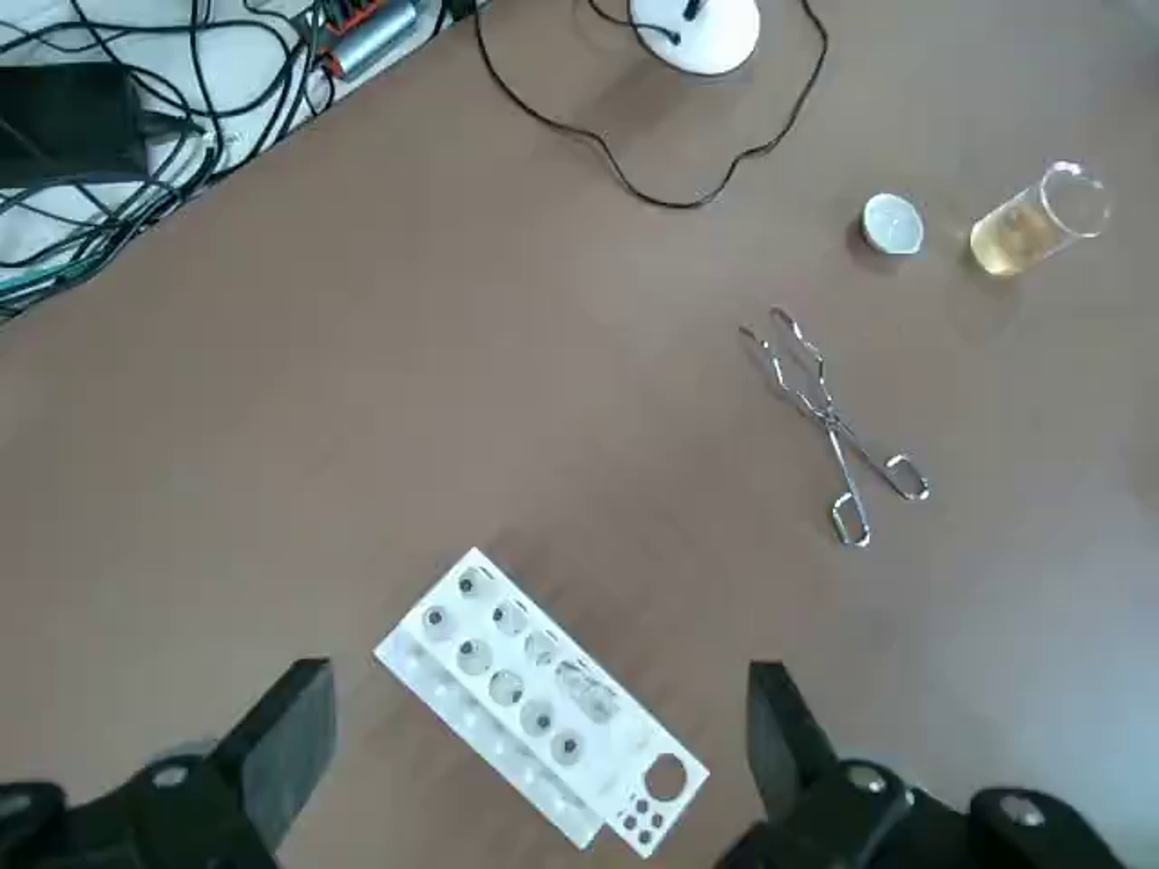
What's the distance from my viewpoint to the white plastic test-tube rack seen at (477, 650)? Approximately 46.1 centimetres.
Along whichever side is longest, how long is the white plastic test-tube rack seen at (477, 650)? Approximately 22.1 centimetres.
